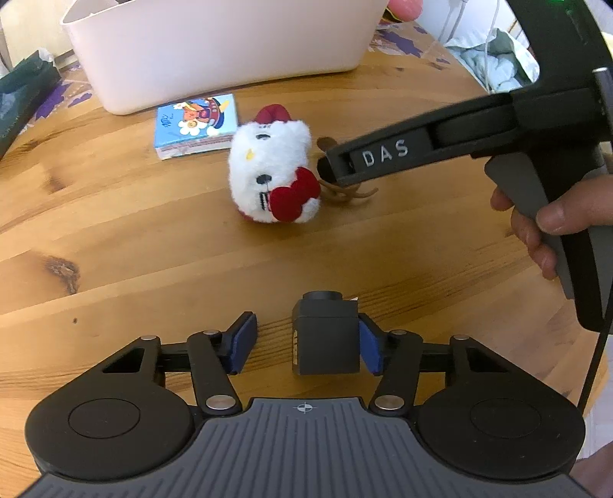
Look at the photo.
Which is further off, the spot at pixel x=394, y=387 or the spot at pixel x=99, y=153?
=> the spot at pixel x=99, y=153
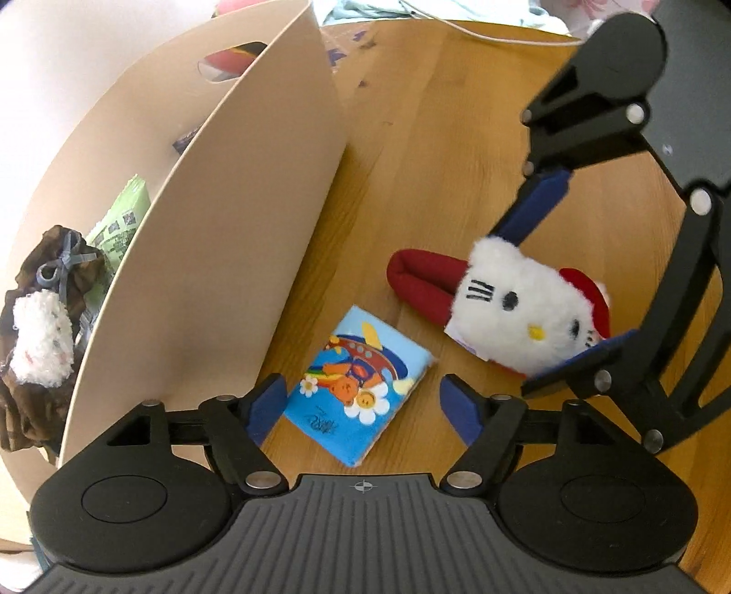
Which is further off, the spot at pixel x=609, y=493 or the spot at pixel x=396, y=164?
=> the spot at pixel x=396, y=164
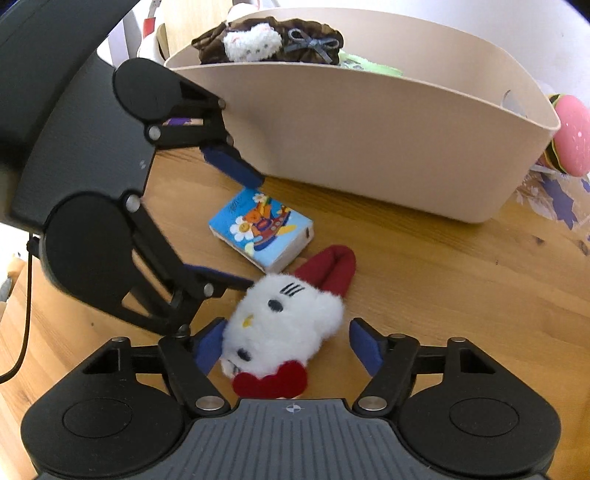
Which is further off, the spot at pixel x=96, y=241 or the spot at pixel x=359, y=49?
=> the spot at pixel x=359, y=49
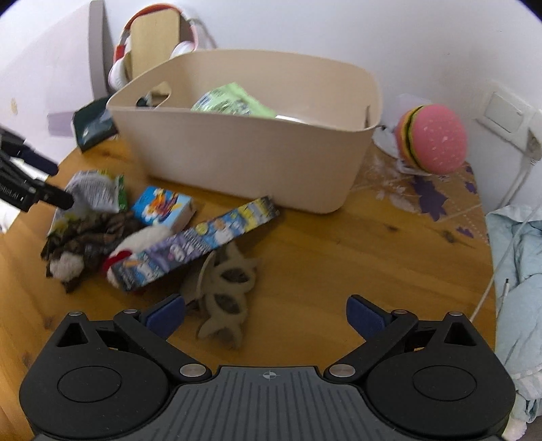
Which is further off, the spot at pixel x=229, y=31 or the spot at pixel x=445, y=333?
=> the spot at pixel x=229, y=31
